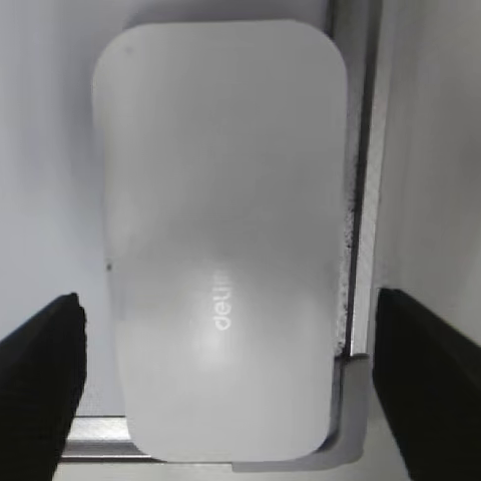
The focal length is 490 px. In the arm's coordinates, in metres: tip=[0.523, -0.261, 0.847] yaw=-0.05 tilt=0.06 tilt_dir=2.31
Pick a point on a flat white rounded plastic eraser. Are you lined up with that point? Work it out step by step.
Flat white rounded plastic eraser: at (221, 242)
Going straight down, the gripper lands at: (230, 290)
Error right in the picture ~ -0.003 m
Error up in the picture ~ 0.014 m
Picture right, in the arm's axes = (cos(yaw), sin(yaw)) = (cos(-0.05), sin(-0.05)) = (0.999, -0.050)
Picture up, in the arm's axes = (-sin(yaw), cos(yaw)) = (0.050, 0.999)
Move = error right * picture right + error up * picture up = -0.003 * (0.999, -0.050) + 0.014 * (0.050, 0.999) = (-0.002, 0.014) m
Target = tip + move = (0.523, -0.261) + (-0.002, 0.014) = (0.521, -0.247) m
Distance to move = sqrt((-0.002)**2 + 0.014**2) = 0.014 m
Lined up (within 0.02 m)? 0.014 < 0.02, so yes
